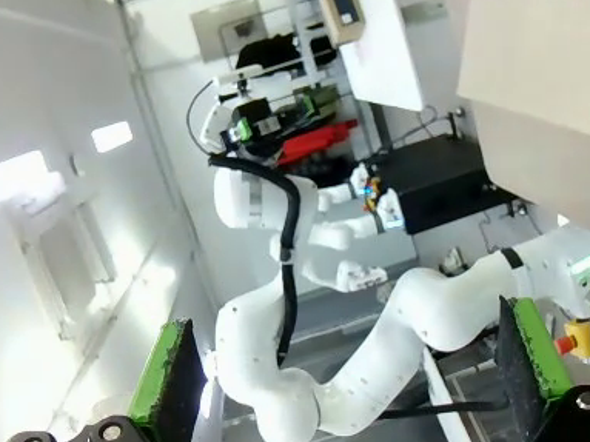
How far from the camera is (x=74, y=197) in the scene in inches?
132.58

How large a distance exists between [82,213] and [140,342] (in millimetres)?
979

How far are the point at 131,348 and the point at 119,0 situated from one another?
11.975 ft

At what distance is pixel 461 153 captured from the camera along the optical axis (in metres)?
3.054

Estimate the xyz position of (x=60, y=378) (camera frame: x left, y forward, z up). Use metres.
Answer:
(1.154, 2.545, -0.779)

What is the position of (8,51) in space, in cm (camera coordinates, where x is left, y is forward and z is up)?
(171.9, 295.3, 98.2)

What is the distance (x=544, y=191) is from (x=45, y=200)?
2.754m

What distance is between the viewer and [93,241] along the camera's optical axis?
11.329 feet

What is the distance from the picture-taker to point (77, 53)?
4.047 m

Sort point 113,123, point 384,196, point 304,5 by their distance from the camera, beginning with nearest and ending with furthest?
point 384,196 → point 113,123 → point 304,5

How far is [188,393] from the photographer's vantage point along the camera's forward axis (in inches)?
5.45

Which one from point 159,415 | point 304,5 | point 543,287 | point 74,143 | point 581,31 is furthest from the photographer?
point 304,5

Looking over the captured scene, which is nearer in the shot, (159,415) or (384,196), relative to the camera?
(159,415)

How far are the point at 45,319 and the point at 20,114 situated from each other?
118.2cm

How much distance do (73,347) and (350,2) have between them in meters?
2.138

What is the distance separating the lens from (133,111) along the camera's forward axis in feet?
16.699

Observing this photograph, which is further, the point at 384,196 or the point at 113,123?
the point at 113,123

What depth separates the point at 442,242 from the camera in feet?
15.409

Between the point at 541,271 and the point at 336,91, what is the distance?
16.369 feet

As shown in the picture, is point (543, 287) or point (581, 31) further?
point (543, 287)

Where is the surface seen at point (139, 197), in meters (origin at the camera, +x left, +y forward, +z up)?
(1.314, 4.635, 0.186)

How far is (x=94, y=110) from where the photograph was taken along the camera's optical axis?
13.609 ft

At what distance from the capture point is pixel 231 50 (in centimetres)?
551.3
